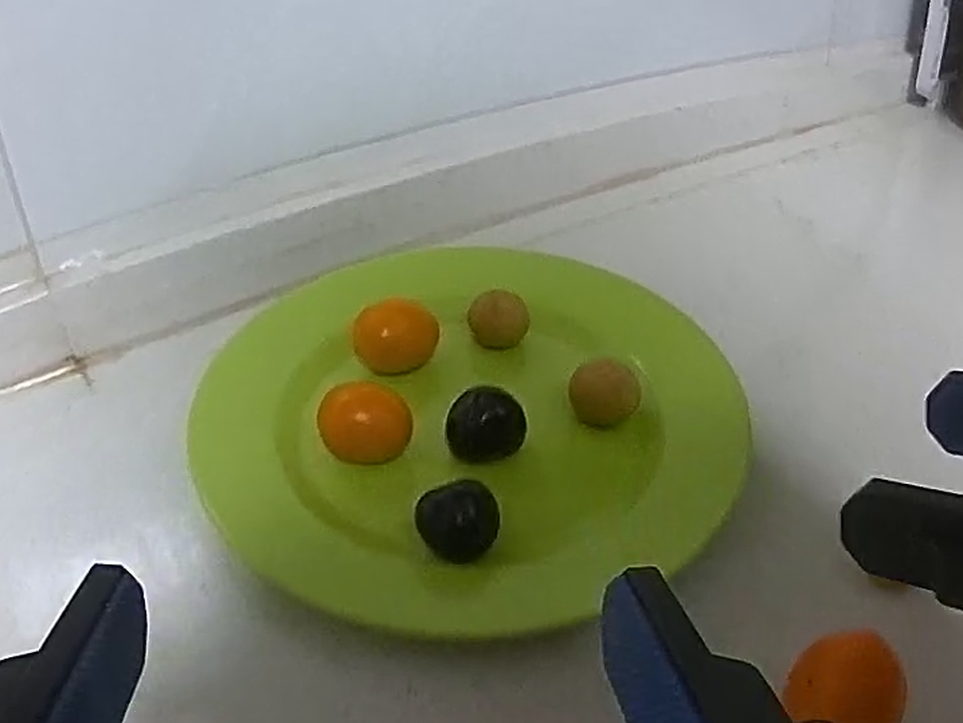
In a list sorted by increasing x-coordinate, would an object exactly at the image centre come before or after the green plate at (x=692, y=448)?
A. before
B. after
A
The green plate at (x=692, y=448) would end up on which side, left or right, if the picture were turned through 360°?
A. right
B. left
A
